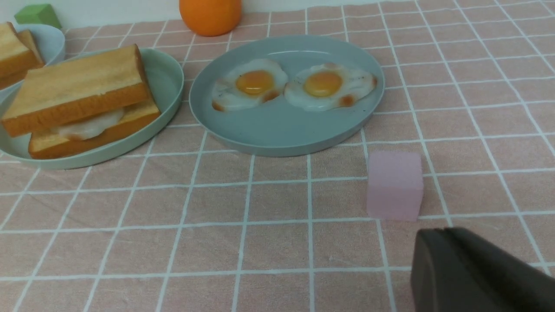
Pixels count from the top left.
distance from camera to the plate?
It's about 42.2 cm away.
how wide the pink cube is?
It measures about 3.4 cm.
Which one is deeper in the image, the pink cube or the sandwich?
The sandwich is farther.
